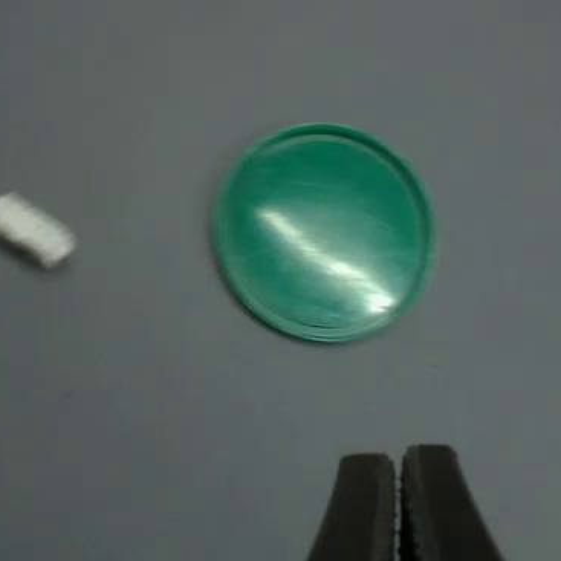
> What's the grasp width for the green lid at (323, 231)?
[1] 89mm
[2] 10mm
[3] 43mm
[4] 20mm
[1]
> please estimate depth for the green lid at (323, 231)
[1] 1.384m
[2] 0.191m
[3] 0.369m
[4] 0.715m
[3]
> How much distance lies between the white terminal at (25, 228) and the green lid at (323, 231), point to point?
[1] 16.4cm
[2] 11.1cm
[2]
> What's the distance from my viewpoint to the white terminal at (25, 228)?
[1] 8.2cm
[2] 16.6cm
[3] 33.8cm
[3]
